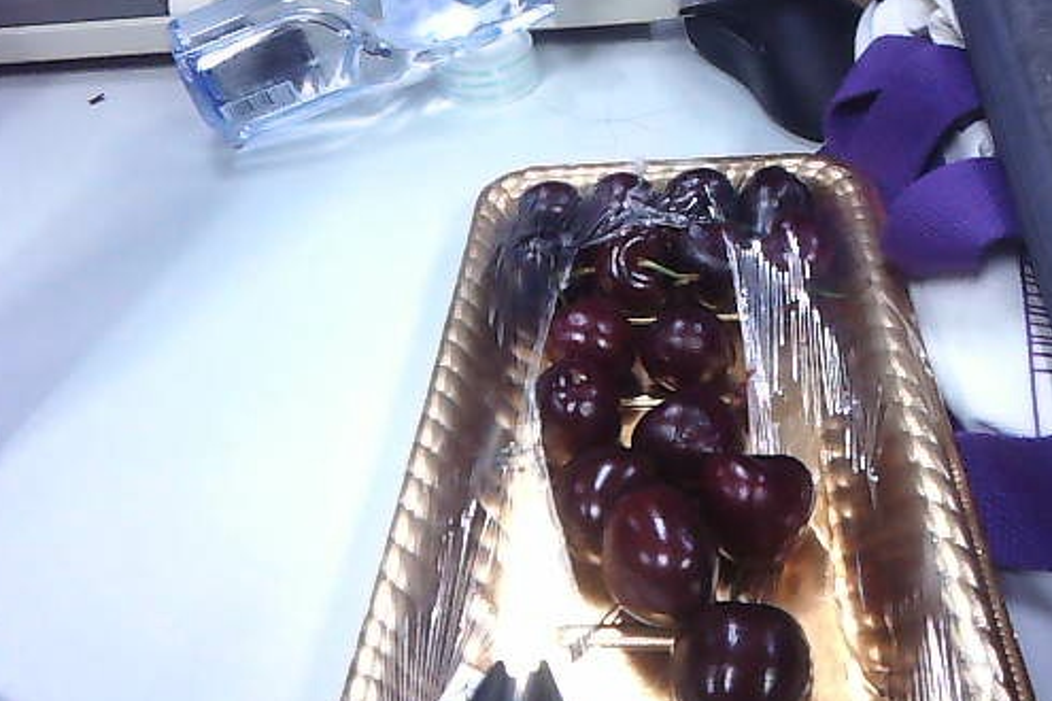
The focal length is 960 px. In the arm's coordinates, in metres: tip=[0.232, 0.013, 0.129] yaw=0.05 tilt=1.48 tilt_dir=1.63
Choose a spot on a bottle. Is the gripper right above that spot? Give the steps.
Bottle: pixel (268, 56)
Going straight down, the gripper lands: below the image
Gap right in the image ≈ -0.146 m
Gap up in the image ≈ 0.323 m
Image right, in the arm's axes = (cos(yaw), sin(yaw)) = (cos(0.05), sin(0.05)) = (0.999, 0.050)
Image up, in the arm's axes = (-sin(yaw), cos(yaw)) = (-0.050, 0.999)
Move = gap right × image right + gap up × image up = -0.146 × (0.999, 0.050) + 0.323 × (-0.050, 0.999) = (-0.162, 0.315) m
Goal = tip + move = (0.232, 0.013) + (-0.162, 0.315) = (0.070, 0.328) m
Length of the move = √((-0.162)² + 0.315²) = 0.354 m
Lined up (within 0.02 m)? 0.354 ≥ 0.02, so no
